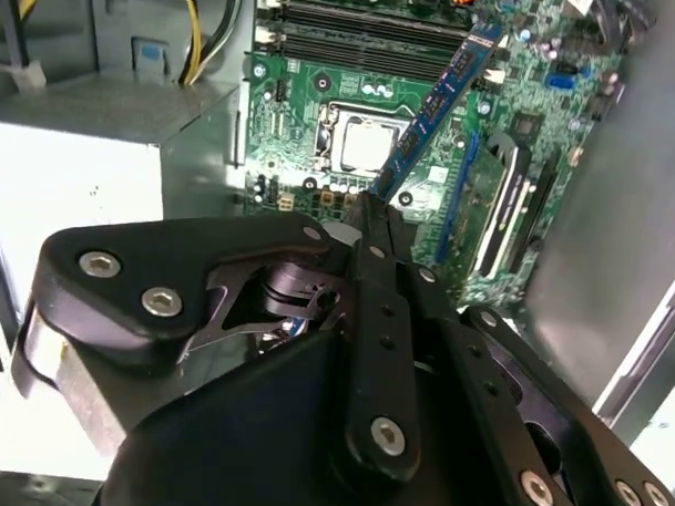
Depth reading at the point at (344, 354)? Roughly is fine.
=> 8 cm
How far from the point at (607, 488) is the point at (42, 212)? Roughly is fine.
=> 22 cm
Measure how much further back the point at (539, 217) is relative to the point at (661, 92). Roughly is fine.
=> 8 cm
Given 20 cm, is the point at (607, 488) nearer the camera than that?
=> yes
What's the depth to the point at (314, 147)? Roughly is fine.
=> 32 cm
